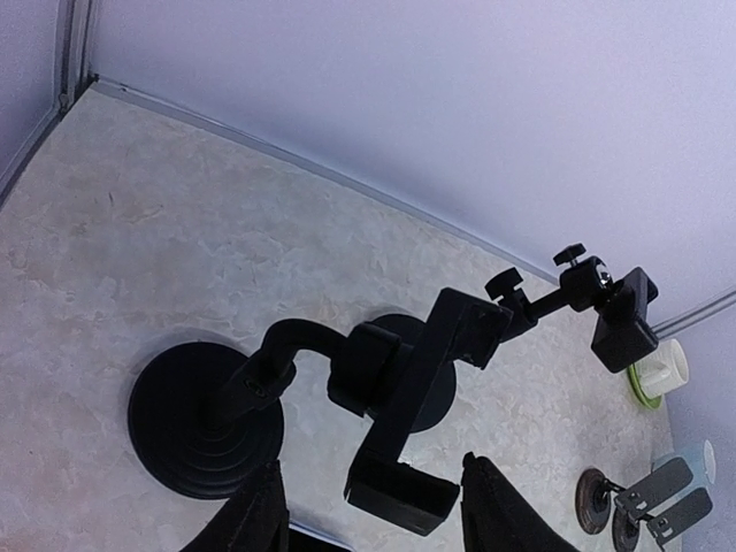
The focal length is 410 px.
Depth estimate for the surface at (403, 252), please. -> 44.4 centimeters
how far is it the surface at (615, 472) to the surface at (403, 252) -> 46.9 centimeters
How far off is the surface at (283, 112) from whoever took this picture? -> 40.3 centimeters
Find the distance between the surface at (535, 225) and the camera. -> 53.7 centimeters
